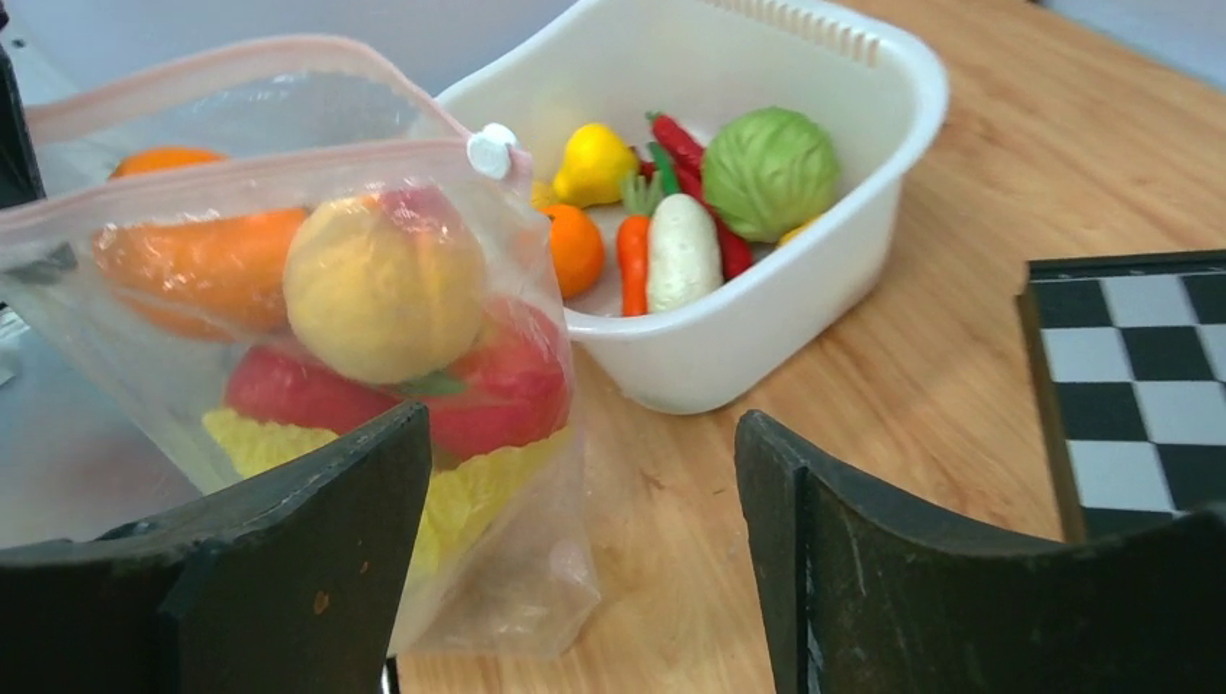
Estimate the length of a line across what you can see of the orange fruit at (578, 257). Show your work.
Physical size ≈ 6.8 cm
Endpoints: (567, 205), (586, 289)
Size in pixels = √((586 − 567)² + (289 − 205)²) = 86 px
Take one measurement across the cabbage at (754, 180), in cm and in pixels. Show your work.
Physical size ≈ 9.3 cm
Endpoints: (713, 206), (829, 135)
Size in pixels = √((829 − 713)² + (206 − 135)²) = 136 px
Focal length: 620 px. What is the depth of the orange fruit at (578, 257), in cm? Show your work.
Distance = focal length × physical size ÷ size in pixels = 620 × 6.8 ÷ 86 = 49.0 cm
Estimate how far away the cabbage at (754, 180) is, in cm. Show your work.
Distance = focal length × physical size ÷ size in pixels = 620 × 9.3 ÷ 136 = 42.4 cm
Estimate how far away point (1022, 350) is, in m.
0.39
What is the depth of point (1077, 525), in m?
0.31
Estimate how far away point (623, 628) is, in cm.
37.6
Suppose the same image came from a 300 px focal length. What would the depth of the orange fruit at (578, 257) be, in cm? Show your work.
Distance = focal length × physical size ÷ size in pixels = 300 × 6.8 ÷ 86 = 23.7 cm
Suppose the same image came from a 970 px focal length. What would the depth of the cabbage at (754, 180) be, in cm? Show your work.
Distance = focal length × physical size ÷ size in pixels = 970 × 9.3 ÷ 136 = 66.3 cm
